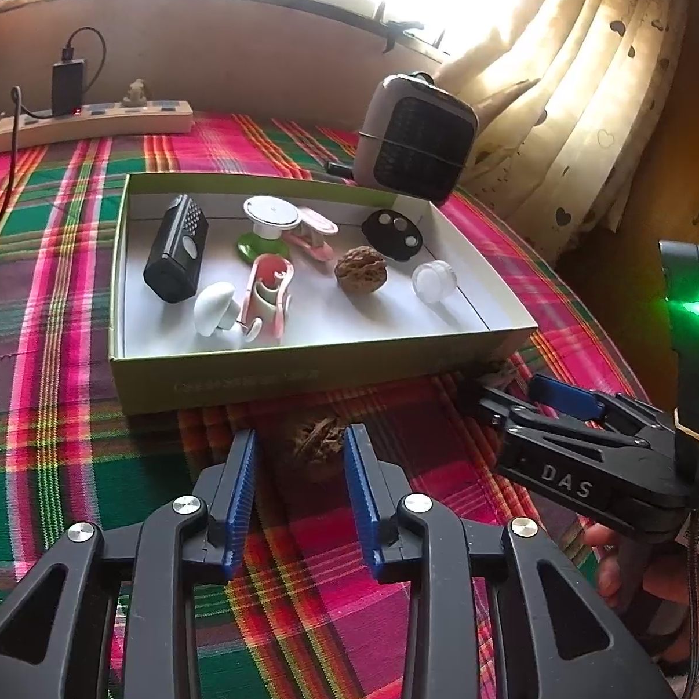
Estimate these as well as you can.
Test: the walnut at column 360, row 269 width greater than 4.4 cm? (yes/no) no
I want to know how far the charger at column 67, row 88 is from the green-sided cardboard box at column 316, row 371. approx. 40.8 cm
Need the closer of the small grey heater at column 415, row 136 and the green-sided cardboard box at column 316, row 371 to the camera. the green-sided cardboard box
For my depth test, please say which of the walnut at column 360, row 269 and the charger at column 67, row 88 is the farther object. the charger
